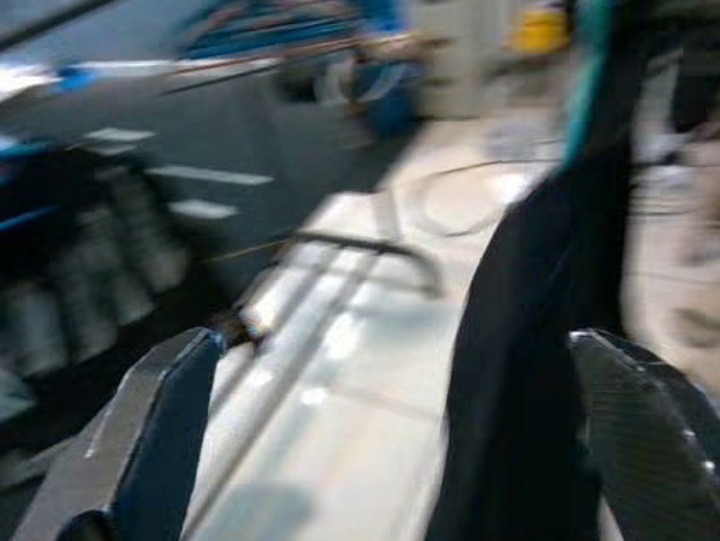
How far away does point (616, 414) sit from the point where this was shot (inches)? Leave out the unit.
3.6
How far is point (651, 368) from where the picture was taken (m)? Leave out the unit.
0.089
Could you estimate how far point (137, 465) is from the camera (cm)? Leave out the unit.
7.0
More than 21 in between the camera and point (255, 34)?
Yes.
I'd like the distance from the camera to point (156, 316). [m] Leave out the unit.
0.605
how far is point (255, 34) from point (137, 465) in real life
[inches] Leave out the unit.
34.9
